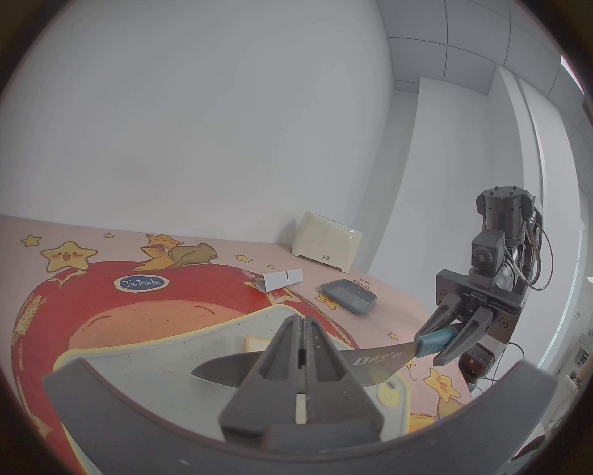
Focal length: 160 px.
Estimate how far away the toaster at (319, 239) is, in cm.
60.4
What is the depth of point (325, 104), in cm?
55.1
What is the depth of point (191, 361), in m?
0.091
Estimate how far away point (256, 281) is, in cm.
26.7
